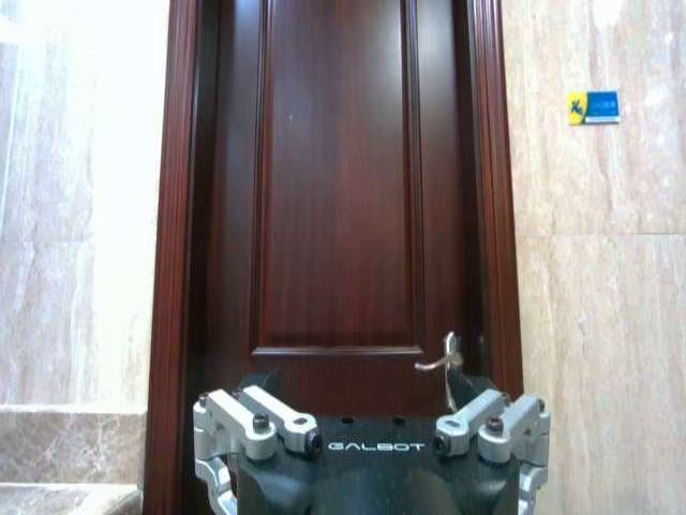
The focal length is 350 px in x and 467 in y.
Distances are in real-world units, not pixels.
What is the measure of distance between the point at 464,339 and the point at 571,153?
1.411 ft

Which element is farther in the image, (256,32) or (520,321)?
(256,32)

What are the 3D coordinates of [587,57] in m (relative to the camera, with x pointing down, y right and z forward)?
(-0.392, 0.608, 0.888)

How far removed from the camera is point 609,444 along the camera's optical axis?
2.551ft

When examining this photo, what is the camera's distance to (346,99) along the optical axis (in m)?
0.982

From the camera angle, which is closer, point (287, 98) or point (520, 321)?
point (520, 321)

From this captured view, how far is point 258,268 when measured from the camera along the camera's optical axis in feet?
3.037

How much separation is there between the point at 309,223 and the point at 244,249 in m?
0.178

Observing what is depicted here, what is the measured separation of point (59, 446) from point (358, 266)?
759mm

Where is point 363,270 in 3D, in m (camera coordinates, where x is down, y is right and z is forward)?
(0.016, 0.039, 0.923)

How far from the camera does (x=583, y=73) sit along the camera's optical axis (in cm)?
88.2

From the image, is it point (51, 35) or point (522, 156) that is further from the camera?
point (51, 35)

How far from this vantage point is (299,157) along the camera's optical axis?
0.963m

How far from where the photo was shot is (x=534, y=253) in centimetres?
82.5

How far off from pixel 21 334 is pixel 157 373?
36.0 cm

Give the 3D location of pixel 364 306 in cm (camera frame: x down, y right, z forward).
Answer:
(8.5, 4.2, 91.2)

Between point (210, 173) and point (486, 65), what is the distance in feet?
2.431

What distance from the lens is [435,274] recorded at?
0.918 metres

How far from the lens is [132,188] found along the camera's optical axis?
2.886 ft

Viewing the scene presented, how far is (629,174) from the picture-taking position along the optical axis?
84.9cm

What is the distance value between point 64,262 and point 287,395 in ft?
1.976
